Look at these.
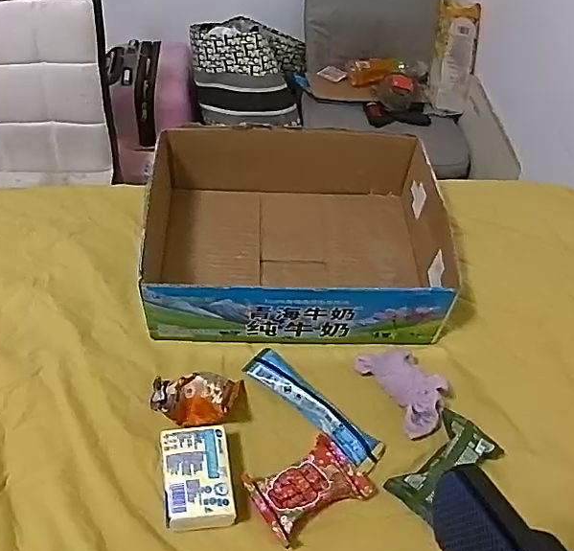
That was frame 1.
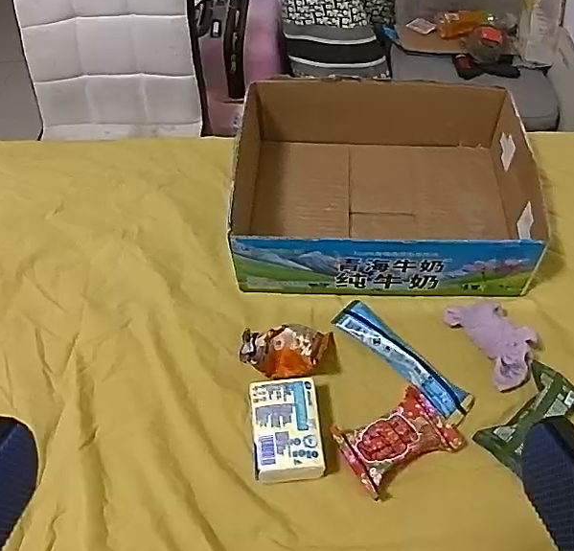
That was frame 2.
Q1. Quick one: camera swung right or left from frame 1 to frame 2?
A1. left

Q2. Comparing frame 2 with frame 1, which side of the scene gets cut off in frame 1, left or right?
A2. left

